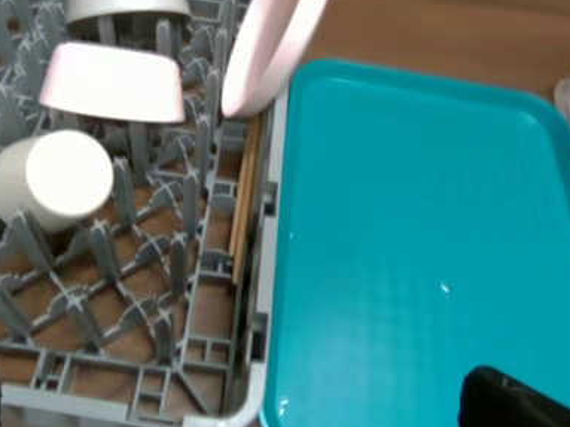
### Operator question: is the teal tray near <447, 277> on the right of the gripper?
Yes.

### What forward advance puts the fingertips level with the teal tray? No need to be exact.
279 millimetres.

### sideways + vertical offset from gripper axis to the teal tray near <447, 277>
Right: 186 millimetres / down: 159 millimetres.

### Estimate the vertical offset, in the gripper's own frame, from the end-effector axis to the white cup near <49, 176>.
Down: 39 millimetres.

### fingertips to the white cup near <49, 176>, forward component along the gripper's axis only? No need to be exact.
211 millimetres.

